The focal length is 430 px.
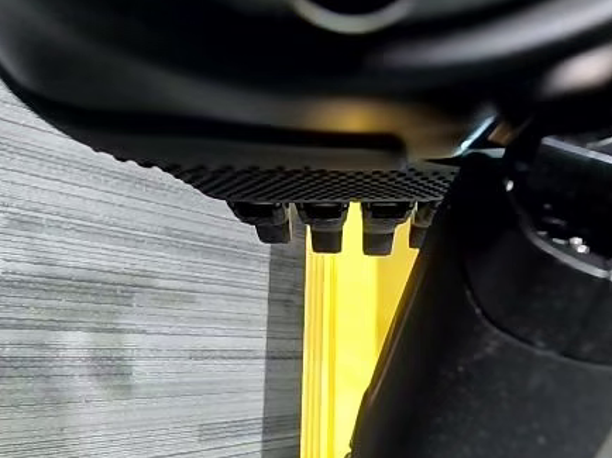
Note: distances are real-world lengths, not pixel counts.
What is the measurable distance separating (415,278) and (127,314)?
58.5 cm

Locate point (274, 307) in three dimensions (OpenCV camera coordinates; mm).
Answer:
(-52, 134, 718)

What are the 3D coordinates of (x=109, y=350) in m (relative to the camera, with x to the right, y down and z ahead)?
(-0.247, 0.156, 0.566)

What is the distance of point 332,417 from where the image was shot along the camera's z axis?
506 mm

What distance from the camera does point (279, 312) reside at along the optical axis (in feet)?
2.37

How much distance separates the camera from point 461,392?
0.06 metres

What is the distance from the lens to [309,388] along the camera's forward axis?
0.53 m

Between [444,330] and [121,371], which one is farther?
[121,371]

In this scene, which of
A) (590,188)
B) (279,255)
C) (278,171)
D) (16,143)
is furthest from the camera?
(279,255)

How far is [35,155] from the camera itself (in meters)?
0.57

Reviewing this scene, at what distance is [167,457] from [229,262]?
0.939 ft

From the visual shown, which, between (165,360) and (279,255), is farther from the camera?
(279,255)

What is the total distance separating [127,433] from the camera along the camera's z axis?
1.845 feet

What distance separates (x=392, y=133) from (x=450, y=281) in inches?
0.89

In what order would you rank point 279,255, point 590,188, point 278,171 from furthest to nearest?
point 279,255 > point 278,171 > point 590,188

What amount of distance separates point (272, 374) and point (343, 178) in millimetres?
661

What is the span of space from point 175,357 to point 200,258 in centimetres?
14.5

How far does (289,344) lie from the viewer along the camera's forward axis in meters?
0.72

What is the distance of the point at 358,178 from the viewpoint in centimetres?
8.8

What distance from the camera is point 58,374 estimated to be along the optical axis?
53.2 centimetres

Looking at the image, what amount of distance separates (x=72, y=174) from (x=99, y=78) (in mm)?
588

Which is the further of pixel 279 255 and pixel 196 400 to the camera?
pixel 279 255

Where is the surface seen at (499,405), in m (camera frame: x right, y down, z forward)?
(0.028, 0.026, 0.058)
